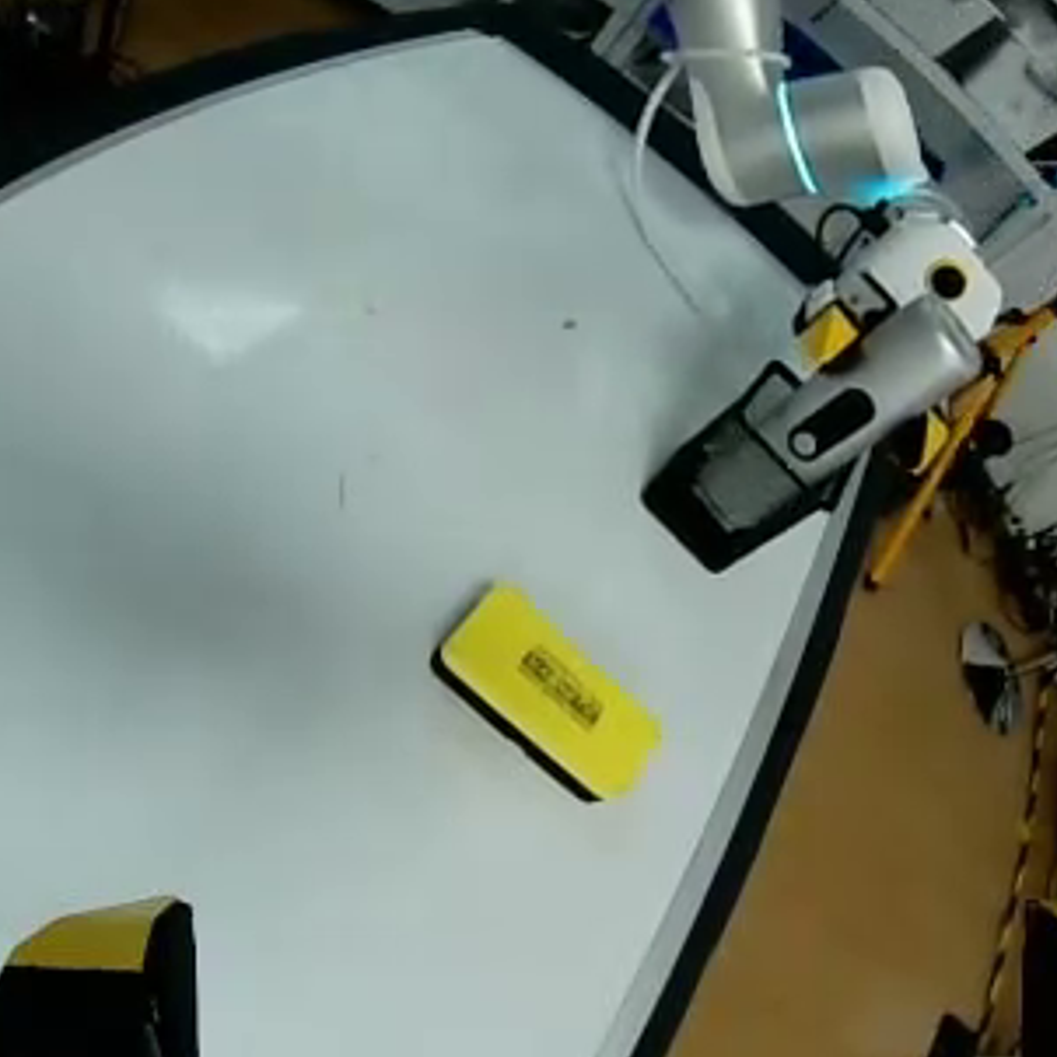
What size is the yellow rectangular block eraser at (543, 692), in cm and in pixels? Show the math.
True span ≈ 10.9 cm
Edge pixels: (462, 620), (638, 776)
Span in the image = √((638 - 462)² + (776 - 620)²) = 235 px
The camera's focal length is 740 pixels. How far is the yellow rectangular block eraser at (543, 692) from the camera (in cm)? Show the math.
Depth = focal length × true span / span in the image = 740 × 10.9 / 235 = 34.3 cm
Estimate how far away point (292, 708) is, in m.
0.29
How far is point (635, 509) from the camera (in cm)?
44.7
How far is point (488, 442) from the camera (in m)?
0.41
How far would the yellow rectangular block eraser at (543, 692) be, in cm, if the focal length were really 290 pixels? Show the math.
Depth = focal length × true span / span in the image = 290 × 10.9 / 235 = 13.5 cm
